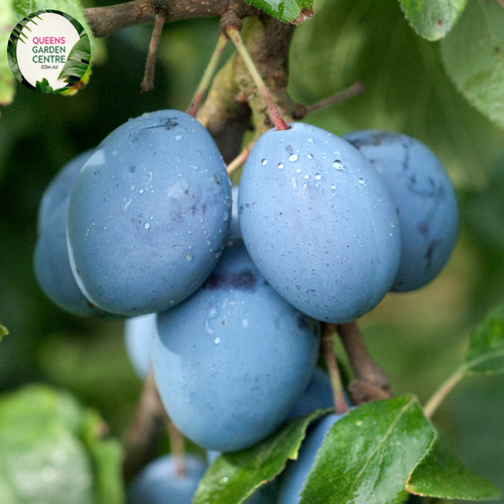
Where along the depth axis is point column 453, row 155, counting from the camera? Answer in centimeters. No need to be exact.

About 29 centimeters.

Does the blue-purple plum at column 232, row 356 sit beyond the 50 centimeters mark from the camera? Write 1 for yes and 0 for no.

0

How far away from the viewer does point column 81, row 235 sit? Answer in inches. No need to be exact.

About 7 inches.

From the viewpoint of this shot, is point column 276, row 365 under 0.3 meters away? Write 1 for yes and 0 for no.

1

